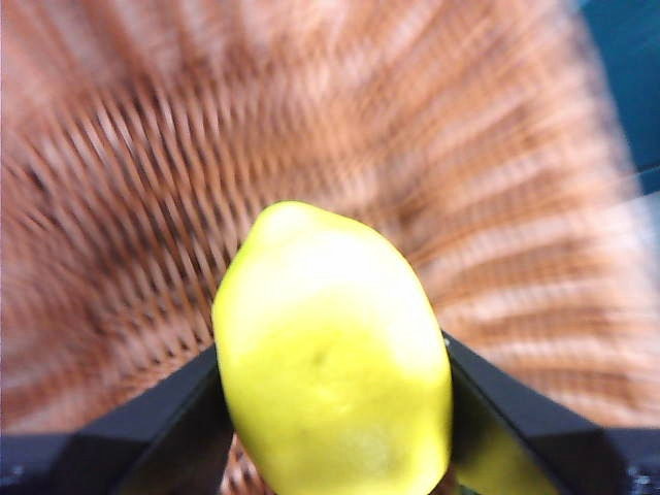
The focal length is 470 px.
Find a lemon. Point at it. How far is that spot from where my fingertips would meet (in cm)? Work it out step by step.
Where the fingertips would meet: at (337, 342), depth ≈ 13.3 cm
Lemon: at (335, 357), depth ≈ 9.1 cm
Ahead = object depth − fingertip depth = 9.1 − 13.3 = -4.2 cm
Right of the fingertips ≈ 0.0 cm
Down from the fingertips ≈ -0.6 cm
Total distance = √(ahead² + right² + down²) = √((-4.2)² + 0.0² + (-0.6)²) = 4.2 cm
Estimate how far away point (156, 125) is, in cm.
16.8
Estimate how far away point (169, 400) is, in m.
0.095
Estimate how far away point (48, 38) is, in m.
0.144
